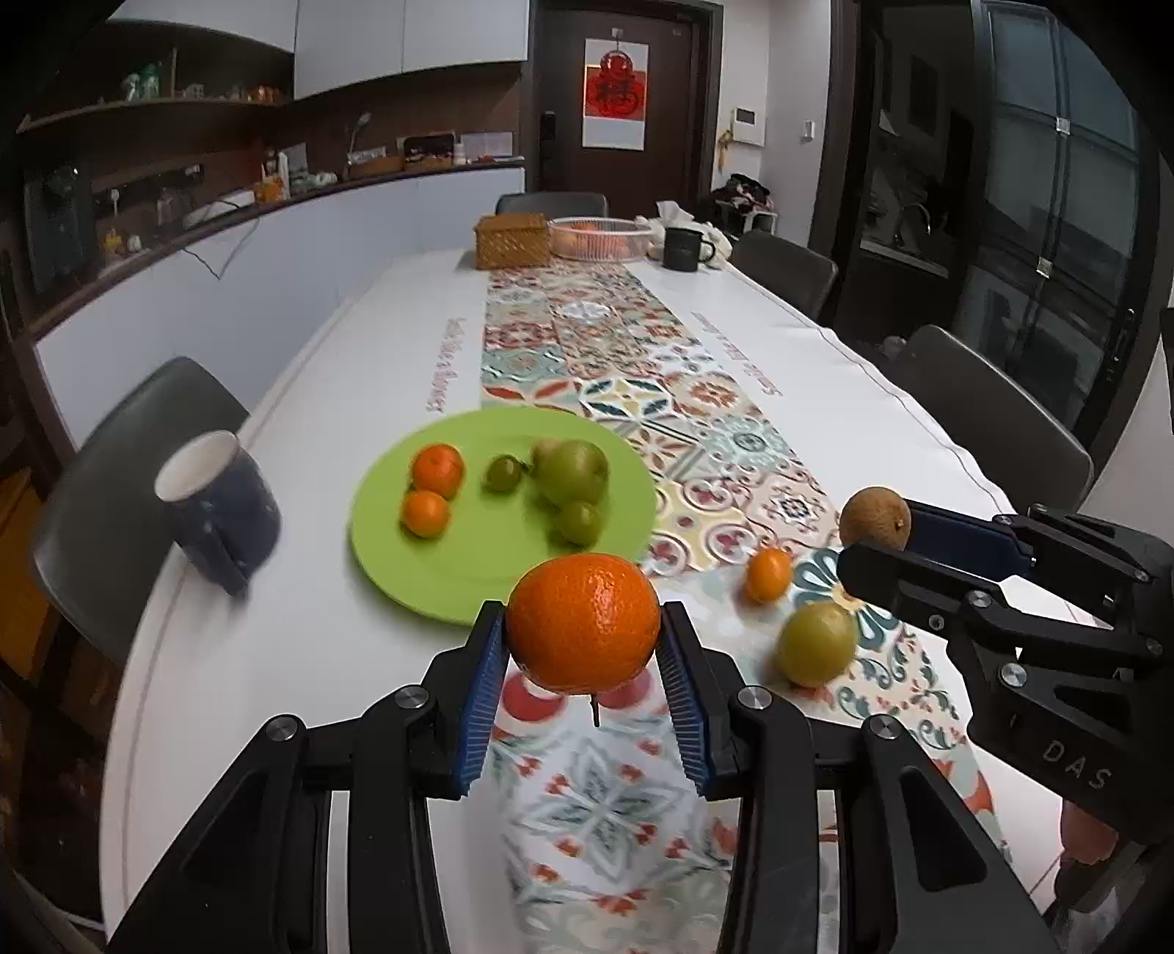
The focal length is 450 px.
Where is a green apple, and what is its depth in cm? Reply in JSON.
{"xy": [572, 472], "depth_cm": 29.5}
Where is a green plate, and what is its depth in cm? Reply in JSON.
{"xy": [499, 534], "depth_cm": 30.5}
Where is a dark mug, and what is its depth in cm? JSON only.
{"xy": [213, 492], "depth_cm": 22.2}
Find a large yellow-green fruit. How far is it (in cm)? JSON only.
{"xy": [817, 641], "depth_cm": 20.7}
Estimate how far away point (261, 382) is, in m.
1.081
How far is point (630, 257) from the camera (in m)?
0.933
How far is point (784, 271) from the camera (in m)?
0.821
